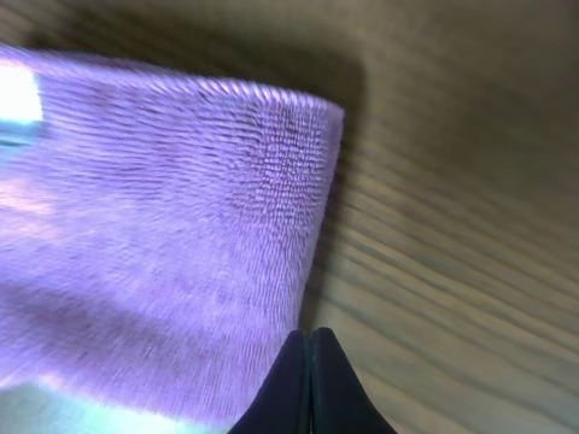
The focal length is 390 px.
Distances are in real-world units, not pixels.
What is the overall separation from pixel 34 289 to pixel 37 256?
0.014 metres

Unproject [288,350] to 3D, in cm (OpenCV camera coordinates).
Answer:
(0.0, 2.7, 8.0)

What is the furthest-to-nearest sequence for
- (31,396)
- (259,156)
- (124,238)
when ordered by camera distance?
1. (31,396)
2. (124,238)
3. (259,156)

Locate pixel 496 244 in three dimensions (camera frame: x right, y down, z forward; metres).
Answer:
(0.079, 0.010, 0.147)

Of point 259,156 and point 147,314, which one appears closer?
point 259,156

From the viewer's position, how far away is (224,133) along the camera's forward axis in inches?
5.00

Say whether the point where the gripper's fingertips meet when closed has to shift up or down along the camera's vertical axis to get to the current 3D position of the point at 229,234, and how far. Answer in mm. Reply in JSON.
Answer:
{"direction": "up", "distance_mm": 28}

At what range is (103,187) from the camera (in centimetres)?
14.3

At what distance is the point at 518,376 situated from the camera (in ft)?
0.523

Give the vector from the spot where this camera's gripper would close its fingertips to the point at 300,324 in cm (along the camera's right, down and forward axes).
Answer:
(0.1, 1.0, 6.8)

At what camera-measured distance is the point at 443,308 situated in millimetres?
155

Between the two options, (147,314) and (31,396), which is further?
(31,396)

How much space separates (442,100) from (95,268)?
144mm

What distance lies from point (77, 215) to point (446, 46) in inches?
5.76

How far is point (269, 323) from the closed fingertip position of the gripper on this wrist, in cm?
5.4

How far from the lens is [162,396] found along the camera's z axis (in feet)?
0.506

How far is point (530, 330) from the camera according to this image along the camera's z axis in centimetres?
15.4

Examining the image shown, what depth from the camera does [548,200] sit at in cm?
14.1

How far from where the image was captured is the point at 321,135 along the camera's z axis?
0.414 ft

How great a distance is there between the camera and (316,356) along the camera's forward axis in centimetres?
7.7

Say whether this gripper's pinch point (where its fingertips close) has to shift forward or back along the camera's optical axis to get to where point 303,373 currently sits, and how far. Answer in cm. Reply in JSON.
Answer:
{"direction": "back", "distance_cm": 2.4}

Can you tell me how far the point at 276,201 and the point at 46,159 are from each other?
8.2 centimetres

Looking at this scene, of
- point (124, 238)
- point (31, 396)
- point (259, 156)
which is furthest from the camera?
point (31, 396)

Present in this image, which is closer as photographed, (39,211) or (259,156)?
(259,156)

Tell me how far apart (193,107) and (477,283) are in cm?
12.4

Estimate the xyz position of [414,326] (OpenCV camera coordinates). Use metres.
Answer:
(0.051, 0.045, 0.158)

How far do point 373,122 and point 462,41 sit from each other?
0.040 m
